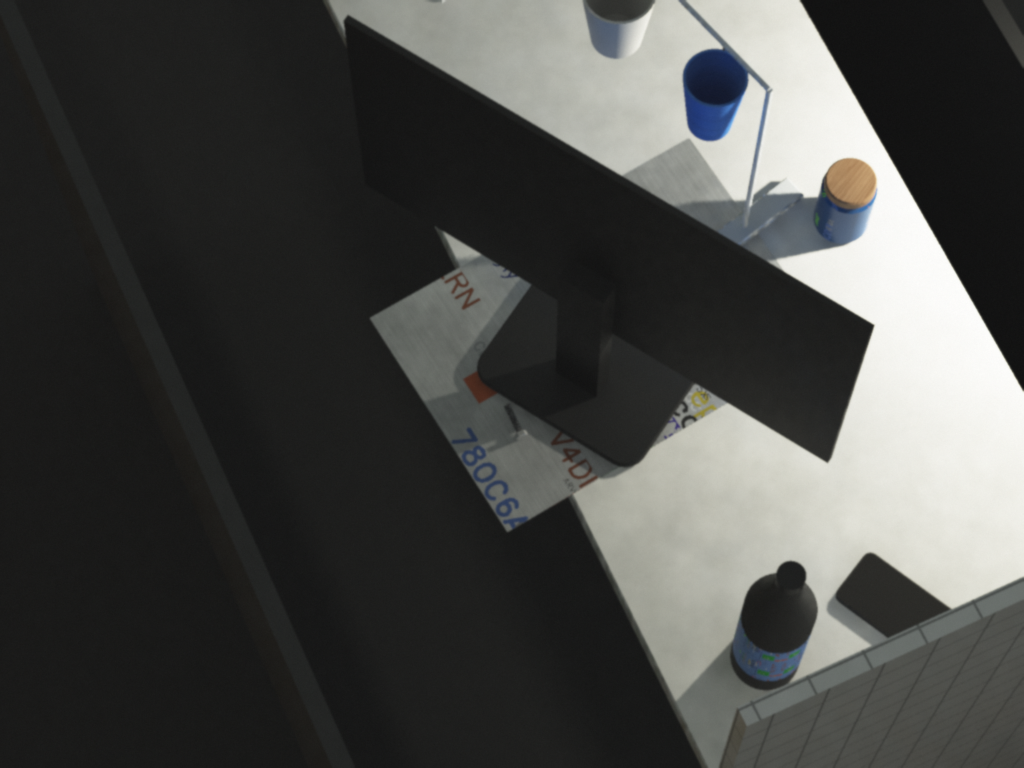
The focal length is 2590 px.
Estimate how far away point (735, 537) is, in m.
2.87
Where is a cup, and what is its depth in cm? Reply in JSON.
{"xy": [713, 93], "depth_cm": 278.0}
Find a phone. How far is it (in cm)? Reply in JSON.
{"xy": [886, 597], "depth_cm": 283.4}
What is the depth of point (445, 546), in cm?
379.5
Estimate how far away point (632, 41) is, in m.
2.78
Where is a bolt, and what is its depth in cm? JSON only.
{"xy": [515, 423], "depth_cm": 290.7}
